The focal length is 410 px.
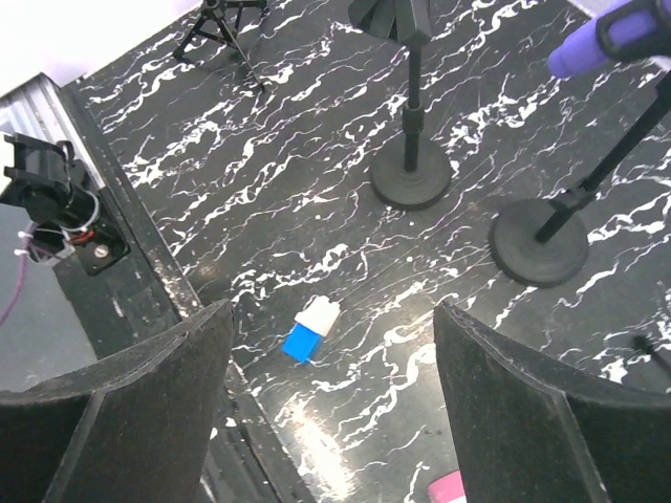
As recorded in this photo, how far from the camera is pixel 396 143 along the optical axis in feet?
1.897

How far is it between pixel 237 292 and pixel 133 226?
201mm

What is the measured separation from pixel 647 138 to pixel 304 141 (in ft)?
1.513

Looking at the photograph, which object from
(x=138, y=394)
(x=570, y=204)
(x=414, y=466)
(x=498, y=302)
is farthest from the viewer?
(x=498, y=302)

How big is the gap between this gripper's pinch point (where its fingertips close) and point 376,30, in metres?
0.221

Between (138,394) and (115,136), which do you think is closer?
(138,394)

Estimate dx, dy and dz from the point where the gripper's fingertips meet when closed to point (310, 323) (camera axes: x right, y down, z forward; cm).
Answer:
(-2.7, 5.8, 32.4)

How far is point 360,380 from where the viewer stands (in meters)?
0.490

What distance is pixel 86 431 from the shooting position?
2.44 inches

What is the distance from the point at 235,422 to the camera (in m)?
0.495

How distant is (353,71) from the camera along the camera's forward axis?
63.4cm

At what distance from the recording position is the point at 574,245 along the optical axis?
19.25 inches

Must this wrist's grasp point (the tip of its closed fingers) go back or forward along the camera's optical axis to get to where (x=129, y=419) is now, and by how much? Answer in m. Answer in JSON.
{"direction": "back", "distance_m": 0.074}

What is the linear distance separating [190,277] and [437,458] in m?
0.385

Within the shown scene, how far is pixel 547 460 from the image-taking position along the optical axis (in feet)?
0.226

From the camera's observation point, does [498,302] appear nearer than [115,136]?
Yes

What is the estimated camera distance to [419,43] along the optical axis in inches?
10.96

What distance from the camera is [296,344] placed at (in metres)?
0.481

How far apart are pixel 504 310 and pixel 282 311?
0.274 meters

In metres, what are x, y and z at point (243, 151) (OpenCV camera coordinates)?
(-0.138, -0.156, 0.616)

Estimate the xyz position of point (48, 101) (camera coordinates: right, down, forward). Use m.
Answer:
(-0.502, -0.270, 0.710)

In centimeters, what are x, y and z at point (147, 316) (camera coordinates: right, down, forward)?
(-25.7, 8.3, 55.7)

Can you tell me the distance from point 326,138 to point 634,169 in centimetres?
41.1

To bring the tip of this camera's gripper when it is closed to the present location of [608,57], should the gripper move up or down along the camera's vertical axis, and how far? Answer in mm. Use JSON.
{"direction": "up", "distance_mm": 153}

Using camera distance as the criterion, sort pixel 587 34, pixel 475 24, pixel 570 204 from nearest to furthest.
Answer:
pixel 587 34 → pixel 570 204 → pixel 475 24

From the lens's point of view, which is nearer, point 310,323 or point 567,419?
point 567,419

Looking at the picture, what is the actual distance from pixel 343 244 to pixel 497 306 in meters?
0.207
